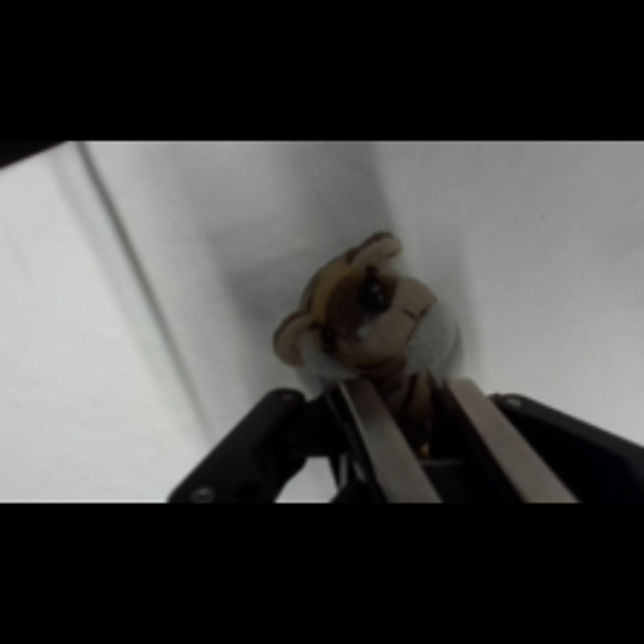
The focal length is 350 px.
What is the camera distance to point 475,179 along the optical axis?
17.0cm

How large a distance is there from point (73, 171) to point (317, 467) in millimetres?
208

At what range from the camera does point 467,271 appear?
181 mm

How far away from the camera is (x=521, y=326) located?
188 mm

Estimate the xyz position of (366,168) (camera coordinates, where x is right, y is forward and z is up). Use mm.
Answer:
(21, 170, 78)

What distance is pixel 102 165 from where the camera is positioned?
0.568 ft

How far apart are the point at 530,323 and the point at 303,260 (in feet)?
0.415

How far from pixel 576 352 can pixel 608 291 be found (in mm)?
35

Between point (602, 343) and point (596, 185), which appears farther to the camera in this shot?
point (602, 343)

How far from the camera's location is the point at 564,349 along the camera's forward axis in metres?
0.191

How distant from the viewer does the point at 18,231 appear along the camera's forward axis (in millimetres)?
183

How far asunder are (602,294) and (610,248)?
0.024 metres

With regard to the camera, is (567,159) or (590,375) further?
(590,375)

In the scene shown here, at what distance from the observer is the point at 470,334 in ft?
0.623

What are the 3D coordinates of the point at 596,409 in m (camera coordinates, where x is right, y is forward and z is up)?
(0.156, 0.199, -0.048)

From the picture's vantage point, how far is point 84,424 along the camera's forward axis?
0.693ft
